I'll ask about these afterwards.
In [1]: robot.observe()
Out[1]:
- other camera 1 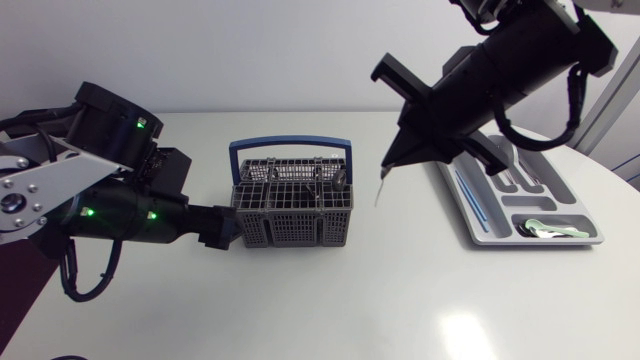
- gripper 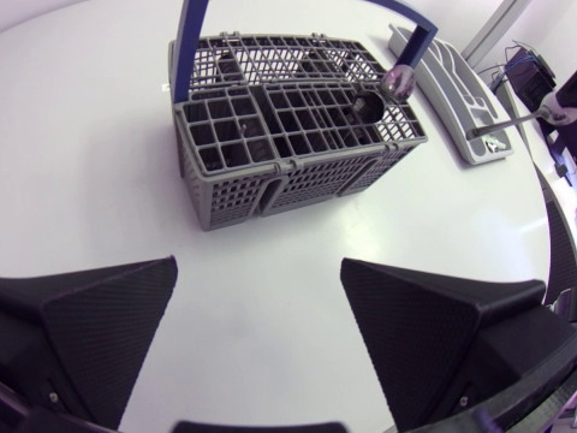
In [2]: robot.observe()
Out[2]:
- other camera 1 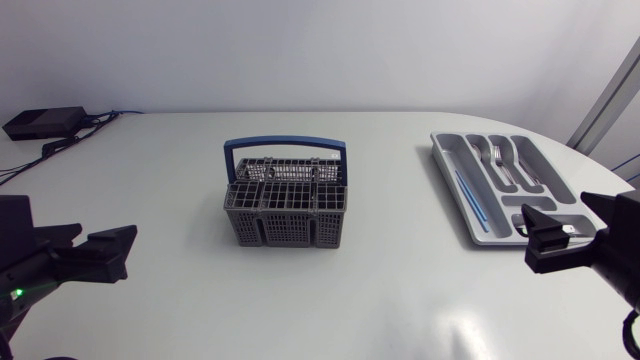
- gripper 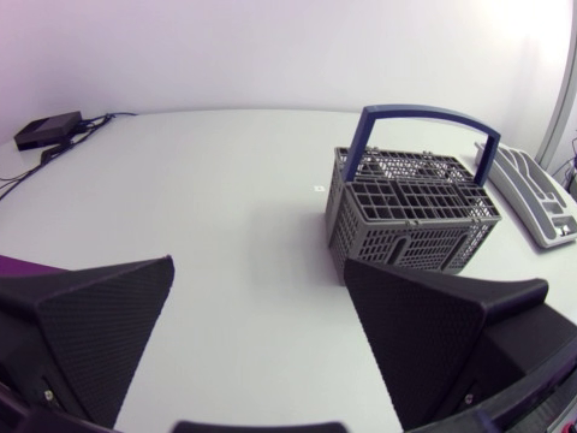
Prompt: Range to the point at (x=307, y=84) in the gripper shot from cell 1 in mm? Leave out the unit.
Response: 208

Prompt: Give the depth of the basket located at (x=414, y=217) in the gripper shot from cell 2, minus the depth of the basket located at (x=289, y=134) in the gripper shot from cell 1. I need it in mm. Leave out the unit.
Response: 88

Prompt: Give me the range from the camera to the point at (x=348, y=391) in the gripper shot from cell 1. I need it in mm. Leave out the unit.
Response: 247

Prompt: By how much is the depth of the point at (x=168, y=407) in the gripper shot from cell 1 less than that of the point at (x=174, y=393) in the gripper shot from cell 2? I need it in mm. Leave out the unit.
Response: 31

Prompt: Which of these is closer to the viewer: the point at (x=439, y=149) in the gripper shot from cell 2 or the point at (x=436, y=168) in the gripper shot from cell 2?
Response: point at (x=436, y=168) in the gripper shot from cell 2

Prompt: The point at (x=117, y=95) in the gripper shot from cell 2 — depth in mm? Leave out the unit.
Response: 643

